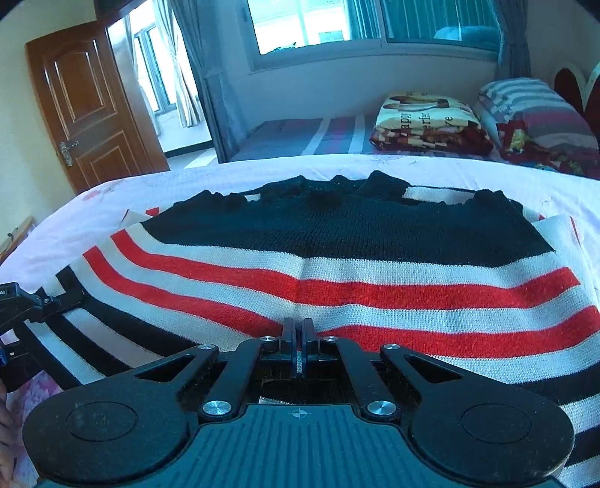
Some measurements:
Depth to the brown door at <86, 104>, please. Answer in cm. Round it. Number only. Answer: 140
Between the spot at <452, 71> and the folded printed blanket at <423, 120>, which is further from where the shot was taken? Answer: spot at <452, 71>
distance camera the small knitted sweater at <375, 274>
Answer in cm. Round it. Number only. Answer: 15
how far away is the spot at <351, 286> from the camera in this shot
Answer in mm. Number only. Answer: 147
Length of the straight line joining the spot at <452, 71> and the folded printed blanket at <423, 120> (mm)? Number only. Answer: 740
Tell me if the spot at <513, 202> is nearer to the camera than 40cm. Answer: yes
